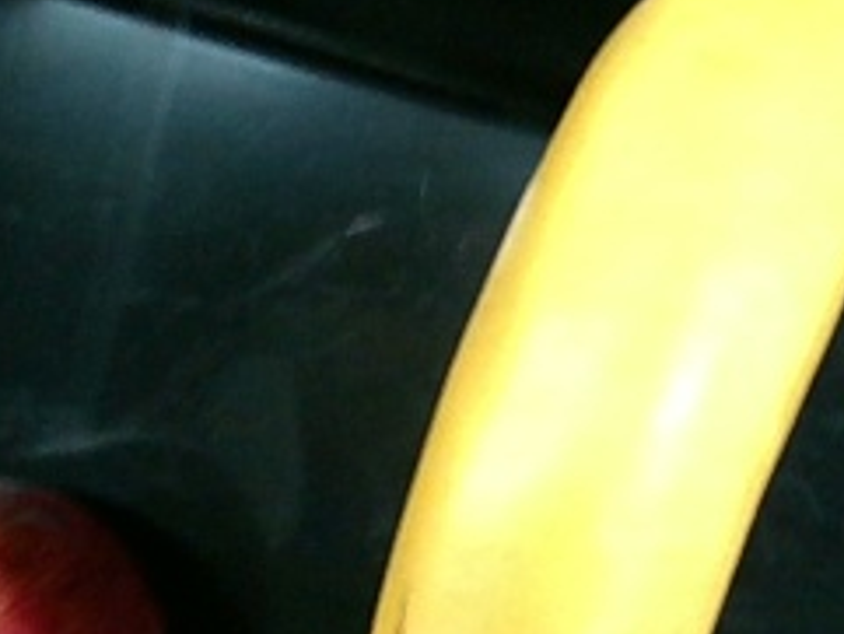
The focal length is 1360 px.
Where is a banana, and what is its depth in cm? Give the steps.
Pixel: (663, 295)
Edges: (407, 505), (725, 590)
Span in the image = √((725 − 407)² + (590 − 505)²) = 329 px
Actual span ≈ 3.3 cm
Depth = focal length × actual span / span in the image = 1360 × 3.3 / 329 = 13.6 cm
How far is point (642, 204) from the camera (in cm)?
12.7
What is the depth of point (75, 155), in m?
0.267
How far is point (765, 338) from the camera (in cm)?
12.9
